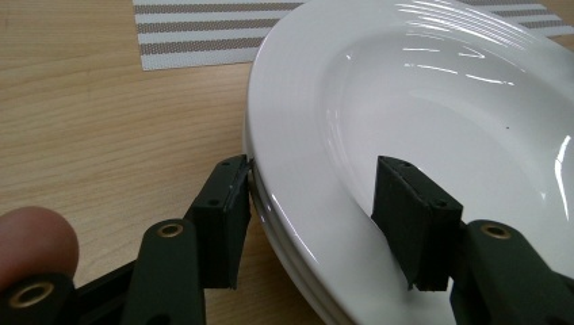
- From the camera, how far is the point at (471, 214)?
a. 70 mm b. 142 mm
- b.
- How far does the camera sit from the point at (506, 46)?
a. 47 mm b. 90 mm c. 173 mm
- c.
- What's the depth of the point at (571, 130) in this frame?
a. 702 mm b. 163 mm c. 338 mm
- b.
